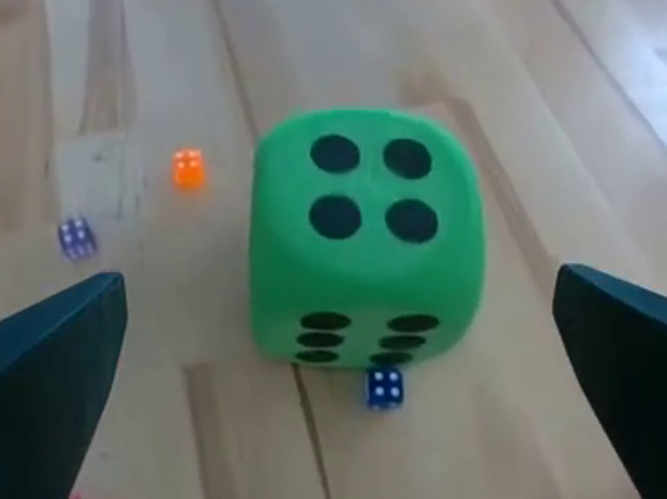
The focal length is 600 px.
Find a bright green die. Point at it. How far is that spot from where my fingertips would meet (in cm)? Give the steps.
Where the fingertips would meet: pixel (356, 303), depth ≈ 10.9 cm
Bright green die: pixel (368, 214), depth ≈ 19.5 cm
Forward = object depth - fingertip depth = 19.5 - 10.9 = 8.6 cm
Right of the fingertips ≈ 1.2 cm
Down from the fingertips ≈ -1.5 cm
Total distance = √(forward² + right² + down²) = √(8.6² + 1.2² + (-1.5)²) = 8.8 cm
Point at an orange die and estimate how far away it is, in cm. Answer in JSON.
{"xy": [189, 174], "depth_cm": 28.4}
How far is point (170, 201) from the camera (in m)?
0.29
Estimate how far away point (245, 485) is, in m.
0.22
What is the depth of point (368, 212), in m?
0.20
